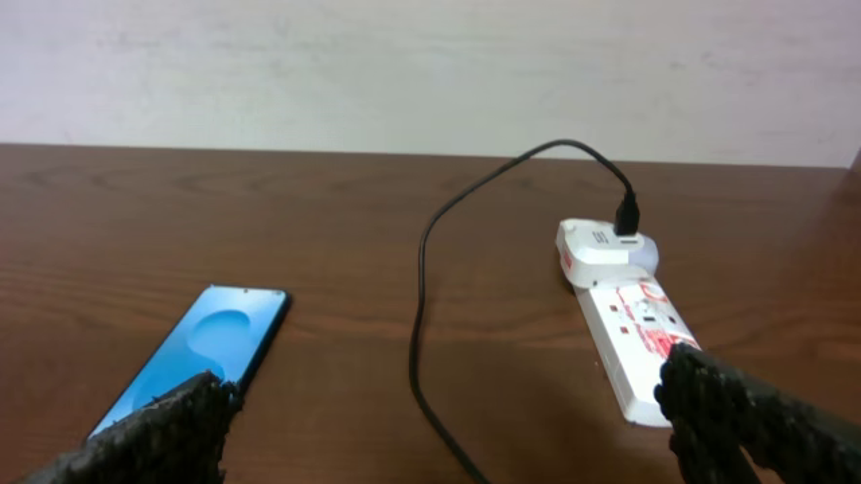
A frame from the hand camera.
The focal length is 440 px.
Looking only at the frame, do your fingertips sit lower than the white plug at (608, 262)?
Yes.
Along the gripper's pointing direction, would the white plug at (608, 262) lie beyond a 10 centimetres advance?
Yes
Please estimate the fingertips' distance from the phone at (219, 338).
It's 27.6 centimetres.
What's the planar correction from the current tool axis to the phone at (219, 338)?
You'd move 15.4 centimetres left and 12.8 centimetres down.
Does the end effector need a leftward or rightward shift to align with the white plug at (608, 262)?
Easy: right.
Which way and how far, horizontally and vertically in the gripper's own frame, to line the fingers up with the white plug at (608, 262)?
You'd move 13.7 centimetres right and 8.2 centimetres down.
